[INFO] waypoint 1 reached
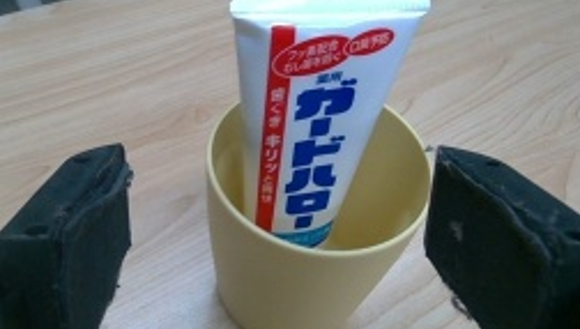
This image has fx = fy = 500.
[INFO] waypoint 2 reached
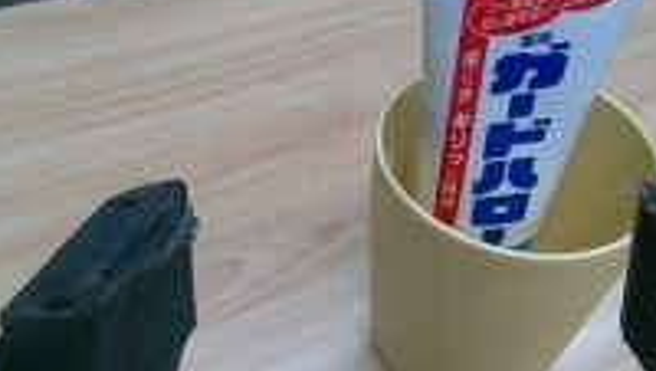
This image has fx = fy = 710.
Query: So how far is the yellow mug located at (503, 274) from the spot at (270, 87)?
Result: 22 centimeters
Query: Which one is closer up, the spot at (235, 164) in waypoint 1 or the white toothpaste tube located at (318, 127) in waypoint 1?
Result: the white toothpaste tube located at (318, 127) in waypoint 1
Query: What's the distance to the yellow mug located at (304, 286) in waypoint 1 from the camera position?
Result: 18 centimeters
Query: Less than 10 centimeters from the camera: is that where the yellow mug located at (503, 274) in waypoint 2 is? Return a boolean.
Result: false
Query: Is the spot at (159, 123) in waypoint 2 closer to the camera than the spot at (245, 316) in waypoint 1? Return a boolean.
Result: false
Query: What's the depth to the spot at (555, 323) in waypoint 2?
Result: 21 centimeters
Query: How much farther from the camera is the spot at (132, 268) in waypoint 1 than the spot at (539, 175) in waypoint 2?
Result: 4 centimeters
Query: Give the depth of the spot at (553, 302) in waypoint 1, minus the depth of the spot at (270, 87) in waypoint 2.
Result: -31 centimeters
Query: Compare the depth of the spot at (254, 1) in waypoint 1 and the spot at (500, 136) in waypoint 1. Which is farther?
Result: the spot at (500, 136) in waypoint 1
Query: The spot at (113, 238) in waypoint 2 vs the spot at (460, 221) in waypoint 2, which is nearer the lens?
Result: the spot at (113, 238) in waypoint 2
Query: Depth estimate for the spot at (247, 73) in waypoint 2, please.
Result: 39 centimeters
